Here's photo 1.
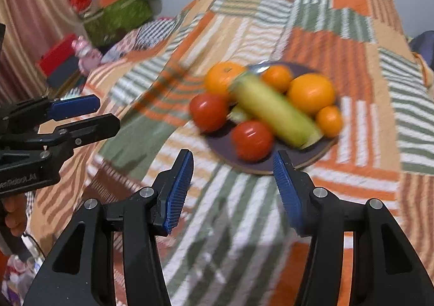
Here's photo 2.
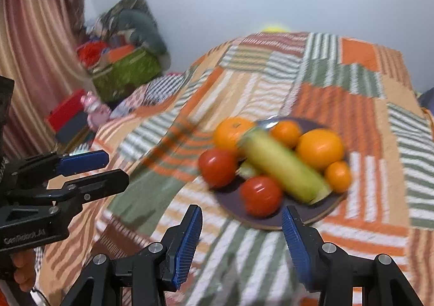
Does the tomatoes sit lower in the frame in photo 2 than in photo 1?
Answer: Yes.
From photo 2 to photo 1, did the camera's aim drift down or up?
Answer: Down.
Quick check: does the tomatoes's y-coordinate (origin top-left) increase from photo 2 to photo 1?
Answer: No.
